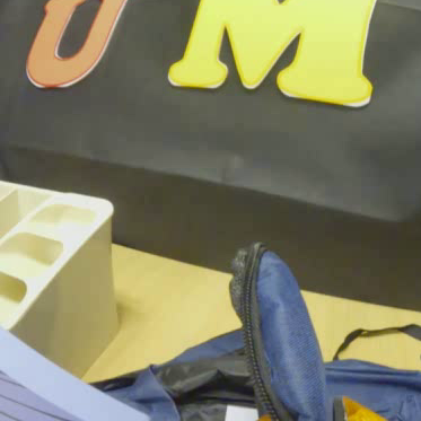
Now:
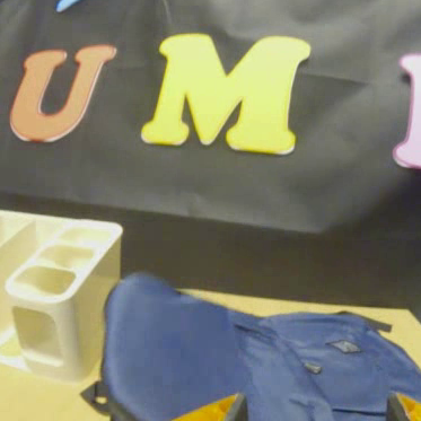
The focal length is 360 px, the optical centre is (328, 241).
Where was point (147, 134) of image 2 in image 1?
[175, 76]
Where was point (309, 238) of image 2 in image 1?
[381, 226]
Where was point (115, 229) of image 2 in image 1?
[104, 208]
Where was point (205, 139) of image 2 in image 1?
[250, 82]
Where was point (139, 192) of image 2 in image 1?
[162, 149]
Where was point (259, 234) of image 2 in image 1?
[314, 214]
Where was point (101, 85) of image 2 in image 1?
[124, 20]
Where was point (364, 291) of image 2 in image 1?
out of view
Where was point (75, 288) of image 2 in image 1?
[16, 313]
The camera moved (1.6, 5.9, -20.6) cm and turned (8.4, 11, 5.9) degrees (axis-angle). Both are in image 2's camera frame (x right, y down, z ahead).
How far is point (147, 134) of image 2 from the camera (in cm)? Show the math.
Match in image 1: (175, 76)
Lens distortion: too large to triangulate
Estimated depth ~ 71.6 cm
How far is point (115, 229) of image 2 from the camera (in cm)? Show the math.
Match in image 1: (104, 208)
Lens distortion: too large to triangulate
Estimated depth ~ 51.0 cm
